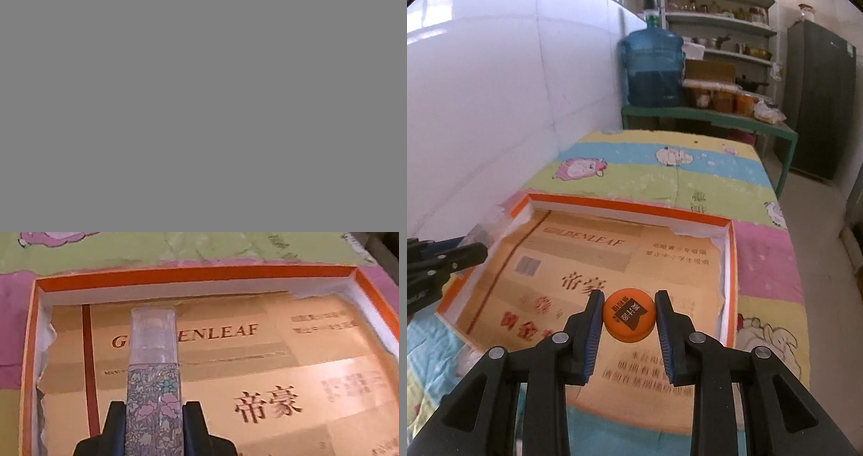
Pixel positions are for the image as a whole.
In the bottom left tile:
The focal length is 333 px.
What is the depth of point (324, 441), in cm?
19.3
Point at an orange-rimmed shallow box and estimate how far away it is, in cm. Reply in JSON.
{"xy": [193, 274], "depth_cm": 26.2}
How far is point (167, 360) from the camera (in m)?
0.125
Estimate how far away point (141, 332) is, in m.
0.134
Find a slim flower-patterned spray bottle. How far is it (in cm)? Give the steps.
Pixel: (153, 424)
Endpoints: (126, 407), (181, 407)
Apparent size = 181 - 126 = 55 px
Actual size ≈ 1.9 cm
Distance from the camera = focal length * actual size / apparent size = 333 * 1.9 / 55 = 11.5 cm
